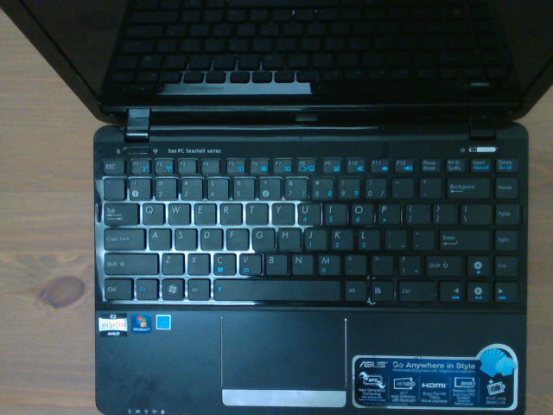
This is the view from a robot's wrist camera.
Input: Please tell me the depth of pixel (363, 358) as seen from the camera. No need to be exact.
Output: 31 centimeters
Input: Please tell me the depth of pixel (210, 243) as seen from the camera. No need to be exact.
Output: 32 centimeters
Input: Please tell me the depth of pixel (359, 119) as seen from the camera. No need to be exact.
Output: 33 centimeters
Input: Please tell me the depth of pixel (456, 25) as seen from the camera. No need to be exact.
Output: 33 centimeters
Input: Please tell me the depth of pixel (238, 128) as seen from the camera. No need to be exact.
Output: 33 centimeters
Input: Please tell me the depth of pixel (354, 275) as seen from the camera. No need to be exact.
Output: 32 centimeters
